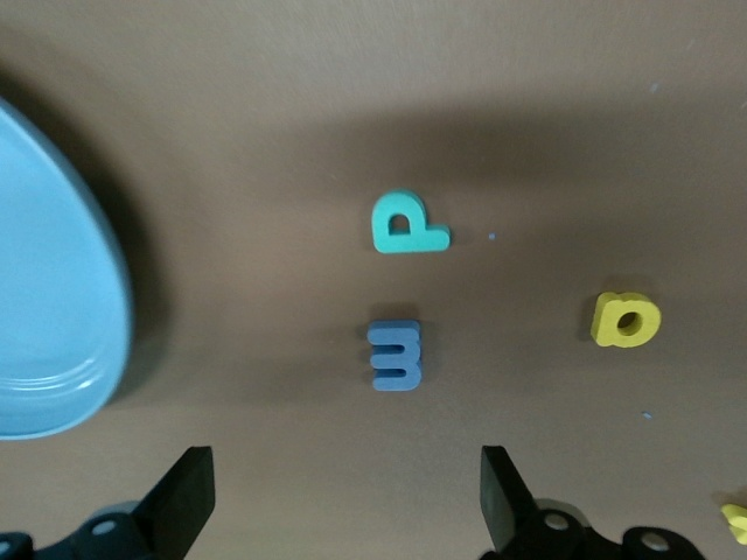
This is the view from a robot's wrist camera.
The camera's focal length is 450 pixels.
Quick one: fingertip distance to the blue plate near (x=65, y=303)?

About 0.158 m

